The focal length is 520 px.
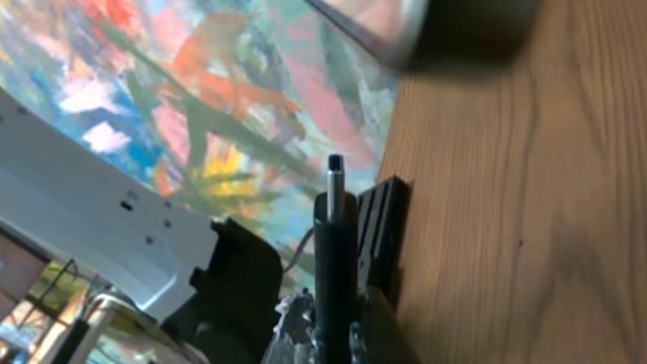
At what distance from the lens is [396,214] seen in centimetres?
51.8

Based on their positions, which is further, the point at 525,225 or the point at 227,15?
the point at 227,15

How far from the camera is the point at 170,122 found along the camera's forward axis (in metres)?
1.190

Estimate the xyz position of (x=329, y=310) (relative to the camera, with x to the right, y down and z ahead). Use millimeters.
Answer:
(1, 21, 85)

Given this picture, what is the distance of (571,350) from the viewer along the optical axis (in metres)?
0.299

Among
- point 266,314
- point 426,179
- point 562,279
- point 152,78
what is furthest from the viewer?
point 152,78

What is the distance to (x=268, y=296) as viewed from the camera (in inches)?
14.59

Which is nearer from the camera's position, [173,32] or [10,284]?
[173,32]

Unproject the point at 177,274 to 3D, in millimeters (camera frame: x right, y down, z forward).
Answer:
(-93, 59, 334)

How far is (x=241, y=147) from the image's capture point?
118.5cm

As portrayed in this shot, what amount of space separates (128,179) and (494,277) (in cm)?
26.5

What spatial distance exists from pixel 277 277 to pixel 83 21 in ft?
2.904

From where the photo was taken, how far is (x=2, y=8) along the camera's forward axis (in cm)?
105.8

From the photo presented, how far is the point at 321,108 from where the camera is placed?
3.352 feet

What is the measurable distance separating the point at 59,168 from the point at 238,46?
70.3cm

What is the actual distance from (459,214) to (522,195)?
6.5 cm

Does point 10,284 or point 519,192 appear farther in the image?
point 10,284

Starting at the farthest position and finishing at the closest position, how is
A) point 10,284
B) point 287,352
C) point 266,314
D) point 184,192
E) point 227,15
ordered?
point 10,284
point 184,192
point 227,15
point 266,314
point 287,352

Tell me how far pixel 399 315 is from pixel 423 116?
0.265 meters

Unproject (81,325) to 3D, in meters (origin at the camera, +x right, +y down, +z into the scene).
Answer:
(-0.643, 0.378, 1.387)

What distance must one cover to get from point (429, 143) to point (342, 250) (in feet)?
1.625

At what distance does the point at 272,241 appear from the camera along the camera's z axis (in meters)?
1.451

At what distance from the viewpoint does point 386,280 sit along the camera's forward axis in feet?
1.550
